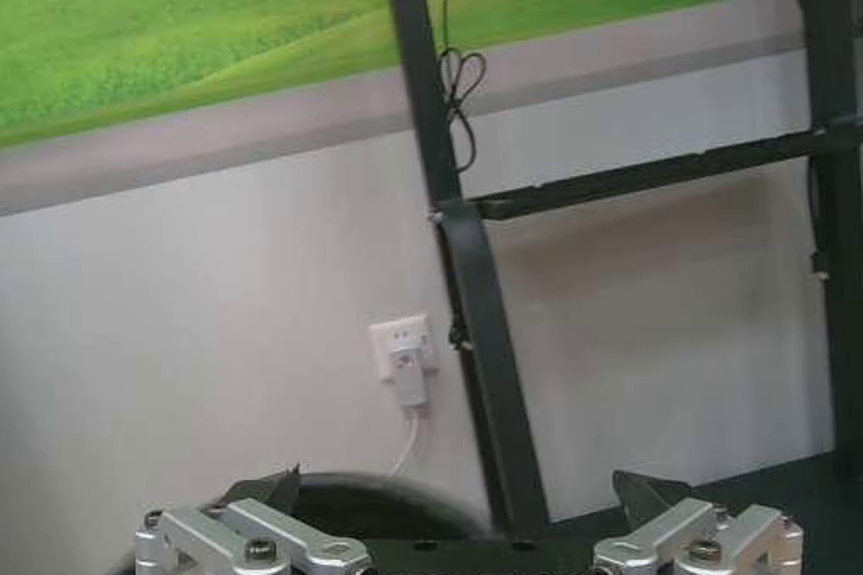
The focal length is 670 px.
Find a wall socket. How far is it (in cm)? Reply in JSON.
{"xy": [390, 334], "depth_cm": 96.0}
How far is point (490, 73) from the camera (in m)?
0.907
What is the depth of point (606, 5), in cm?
89.9
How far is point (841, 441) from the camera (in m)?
0.958
